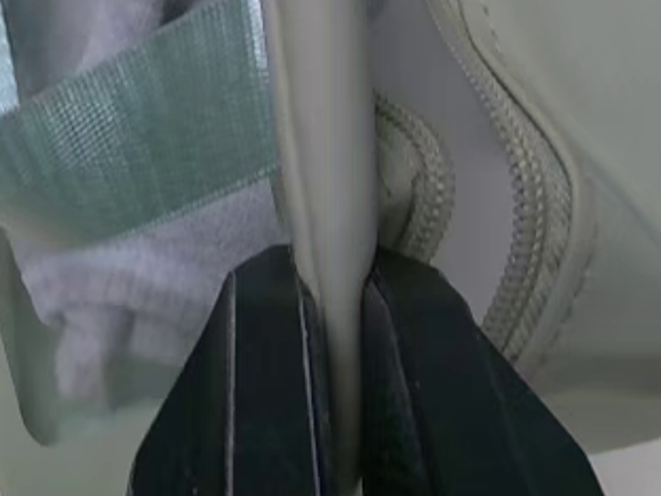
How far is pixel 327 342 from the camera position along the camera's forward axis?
0.080 meters

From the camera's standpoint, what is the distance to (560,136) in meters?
0.095

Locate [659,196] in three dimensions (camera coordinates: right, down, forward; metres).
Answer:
(0.037, -0.006, 0.098)

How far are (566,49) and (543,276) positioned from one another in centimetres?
2.7

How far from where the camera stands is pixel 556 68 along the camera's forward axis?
0.098 meters

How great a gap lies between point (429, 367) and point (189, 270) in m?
0.068

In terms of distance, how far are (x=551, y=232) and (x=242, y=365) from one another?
0.134ft

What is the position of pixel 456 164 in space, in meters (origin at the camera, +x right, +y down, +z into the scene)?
(0.014, -0.009, 0.093)

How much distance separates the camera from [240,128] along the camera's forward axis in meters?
0.093

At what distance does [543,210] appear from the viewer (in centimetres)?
9.4

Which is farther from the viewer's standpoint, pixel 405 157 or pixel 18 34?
pixel 18 34

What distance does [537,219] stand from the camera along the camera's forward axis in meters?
0.094

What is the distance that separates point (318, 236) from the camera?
3.17 inches

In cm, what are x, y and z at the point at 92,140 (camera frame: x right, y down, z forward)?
(-3.2, -1.4, 10.8)

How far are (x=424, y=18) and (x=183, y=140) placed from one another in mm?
32

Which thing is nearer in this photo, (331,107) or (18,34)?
(331,107)

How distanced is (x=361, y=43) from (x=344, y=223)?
18mm

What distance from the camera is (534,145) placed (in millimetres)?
94

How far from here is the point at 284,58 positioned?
8.1 cm
